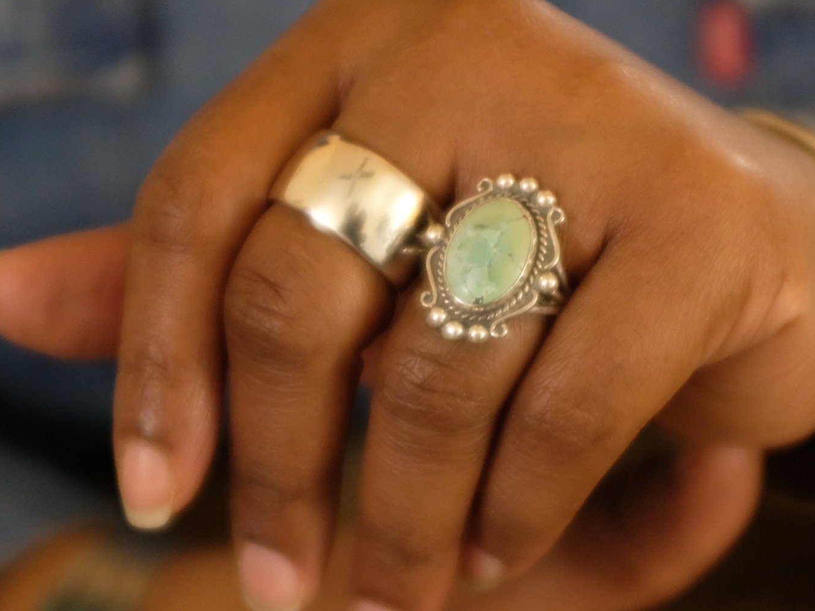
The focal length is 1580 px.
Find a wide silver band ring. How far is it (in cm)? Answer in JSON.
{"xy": [359, 202], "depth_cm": 21.4}
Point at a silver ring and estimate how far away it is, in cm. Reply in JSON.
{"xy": [493, 260], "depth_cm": 20.9}
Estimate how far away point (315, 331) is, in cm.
21.7
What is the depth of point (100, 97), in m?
0.347
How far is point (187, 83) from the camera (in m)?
0.345
